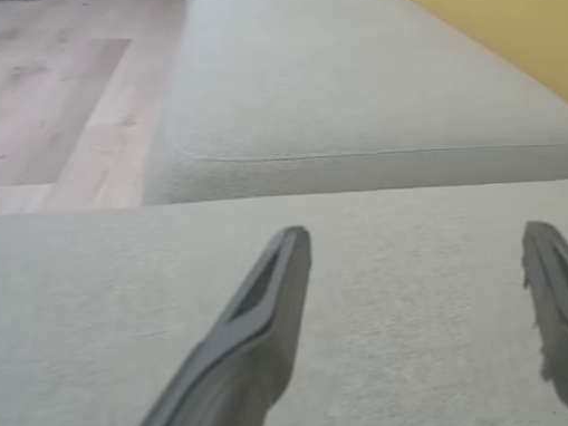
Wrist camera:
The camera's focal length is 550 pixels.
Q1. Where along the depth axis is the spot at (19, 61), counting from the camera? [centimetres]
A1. 204.3 centimetres

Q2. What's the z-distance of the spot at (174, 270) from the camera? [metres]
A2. 0.347 metres

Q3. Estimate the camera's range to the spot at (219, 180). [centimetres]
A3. 57.9 centimetres

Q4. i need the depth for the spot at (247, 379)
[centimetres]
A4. 8.0 centimetres

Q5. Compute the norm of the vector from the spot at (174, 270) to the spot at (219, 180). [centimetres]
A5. 24.2 centimetres

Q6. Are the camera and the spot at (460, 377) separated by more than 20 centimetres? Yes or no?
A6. yes

